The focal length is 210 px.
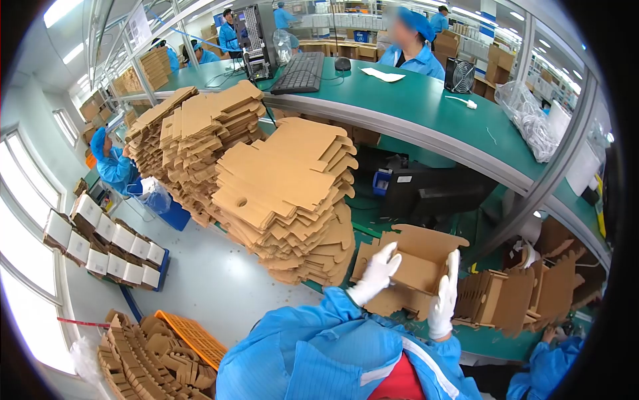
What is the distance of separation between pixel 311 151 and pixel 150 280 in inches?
73.20

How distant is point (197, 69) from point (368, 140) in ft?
4.87

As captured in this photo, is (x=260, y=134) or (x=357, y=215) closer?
(x=260, y=134)

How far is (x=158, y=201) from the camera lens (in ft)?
4.78

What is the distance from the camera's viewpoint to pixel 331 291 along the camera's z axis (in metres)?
0.40

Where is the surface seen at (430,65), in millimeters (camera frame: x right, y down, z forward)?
(674, -703, 795)

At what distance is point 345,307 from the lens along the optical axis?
0.36 metres

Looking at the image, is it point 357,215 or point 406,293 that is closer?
point 406,293

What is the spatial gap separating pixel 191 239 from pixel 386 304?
190.7cm

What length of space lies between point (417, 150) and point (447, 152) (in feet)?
2.27

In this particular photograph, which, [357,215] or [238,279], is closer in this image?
[357,215]

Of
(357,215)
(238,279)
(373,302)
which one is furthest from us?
(238,279)

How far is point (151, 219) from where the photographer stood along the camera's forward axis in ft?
6.39

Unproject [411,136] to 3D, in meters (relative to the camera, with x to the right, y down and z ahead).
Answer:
(0.250, -0.140, 0.427)

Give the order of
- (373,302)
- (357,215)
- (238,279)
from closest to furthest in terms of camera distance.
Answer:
(373,302)
(357,215)
(238,279)

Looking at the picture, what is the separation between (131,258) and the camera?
3.861 feet

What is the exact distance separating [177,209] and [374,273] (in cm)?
210.4

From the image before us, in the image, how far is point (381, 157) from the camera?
968mm

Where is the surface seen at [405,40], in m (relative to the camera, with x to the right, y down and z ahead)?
(0.559, -0.868, 0.805)

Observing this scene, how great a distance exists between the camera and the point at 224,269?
160.1 centimetres

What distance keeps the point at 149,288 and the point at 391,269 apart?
1993mm

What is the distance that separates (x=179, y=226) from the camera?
6.076 feet

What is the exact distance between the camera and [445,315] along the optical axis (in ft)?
0.92
